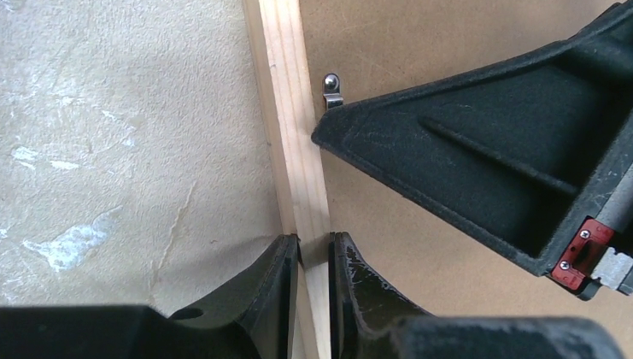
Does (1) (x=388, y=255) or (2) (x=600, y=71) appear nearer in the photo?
(2) (x=600, y=71)

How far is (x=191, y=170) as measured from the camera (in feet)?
0.467

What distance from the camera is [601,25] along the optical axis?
94 mm

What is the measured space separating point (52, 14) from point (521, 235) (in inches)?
6.21

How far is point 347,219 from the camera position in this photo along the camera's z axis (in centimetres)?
17.1

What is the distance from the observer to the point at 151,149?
0.445 feet

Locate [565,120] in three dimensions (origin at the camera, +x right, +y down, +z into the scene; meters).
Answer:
(0.071, -0.017, 0.101)

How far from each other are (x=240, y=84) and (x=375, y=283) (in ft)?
0.305

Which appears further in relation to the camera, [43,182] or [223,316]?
[43,182]

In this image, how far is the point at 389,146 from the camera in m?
0.117

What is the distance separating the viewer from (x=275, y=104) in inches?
5.24

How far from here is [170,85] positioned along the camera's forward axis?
0.441 feet

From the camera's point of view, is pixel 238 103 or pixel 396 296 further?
pixel 238 103

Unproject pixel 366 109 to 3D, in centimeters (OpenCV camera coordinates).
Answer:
(1.6, -2.3, 12.0)

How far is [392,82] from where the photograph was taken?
169 millimetres

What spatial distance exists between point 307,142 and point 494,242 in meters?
0.074

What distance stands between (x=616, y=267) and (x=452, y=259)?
120mm

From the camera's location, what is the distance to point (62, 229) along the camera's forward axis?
5.09 inches

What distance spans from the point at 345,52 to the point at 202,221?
0.092 m

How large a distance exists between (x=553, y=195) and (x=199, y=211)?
0.399 feet

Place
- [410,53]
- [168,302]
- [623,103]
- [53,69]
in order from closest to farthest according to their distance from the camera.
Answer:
[623,103] < [53,69] < [168,302] < [410,53]

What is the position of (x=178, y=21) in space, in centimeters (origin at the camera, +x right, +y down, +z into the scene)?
(-4.9, -5.6, 13.2)

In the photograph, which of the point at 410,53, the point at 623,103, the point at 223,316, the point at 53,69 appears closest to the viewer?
the point at 223,316
